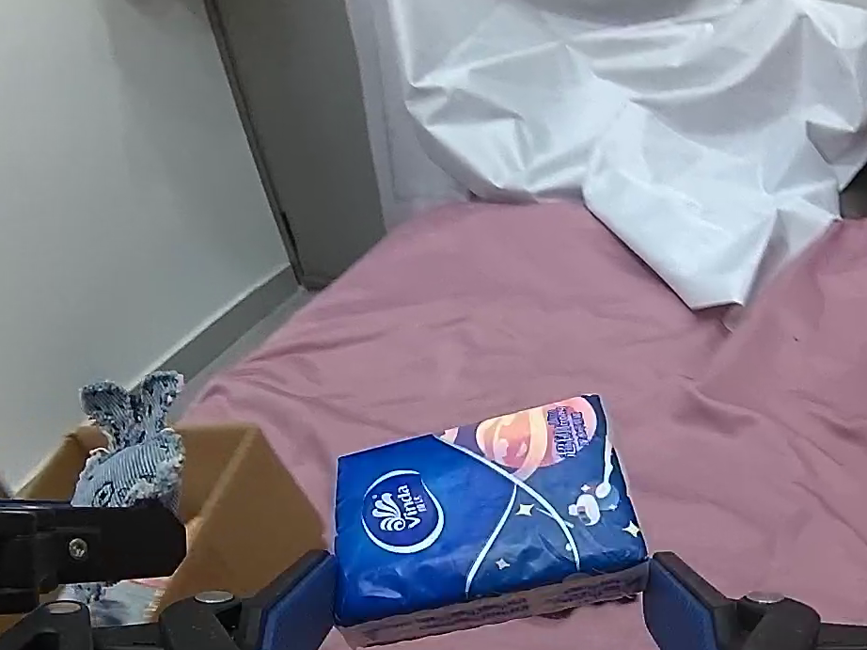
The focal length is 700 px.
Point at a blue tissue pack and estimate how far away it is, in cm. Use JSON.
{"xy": [500, 519], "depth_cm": 14.0}
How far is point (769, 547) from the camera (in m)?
0.31
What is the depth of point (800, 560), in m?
0.30
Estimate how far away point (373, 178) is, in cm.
147.9
